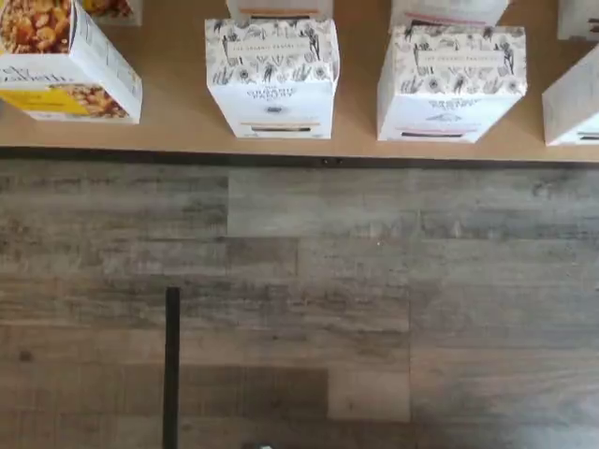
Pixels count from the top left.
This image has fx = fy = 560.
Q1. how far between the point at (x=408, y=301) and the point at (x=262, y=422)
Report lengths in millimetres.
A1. 249 millimetres.

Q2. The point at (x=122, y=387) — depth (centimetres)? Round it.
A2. 75 centimetres.

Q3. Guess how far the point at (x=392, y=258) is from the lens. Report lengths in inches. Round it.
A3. 30 inches.

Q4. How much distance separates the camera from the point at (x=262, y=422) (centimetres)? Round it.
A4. 74 centimetres.

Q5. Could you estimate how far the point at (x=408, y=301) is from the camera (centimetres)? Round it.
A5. 75 centimetres.

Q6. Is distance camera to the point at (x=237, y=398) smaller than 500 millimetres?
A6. No.

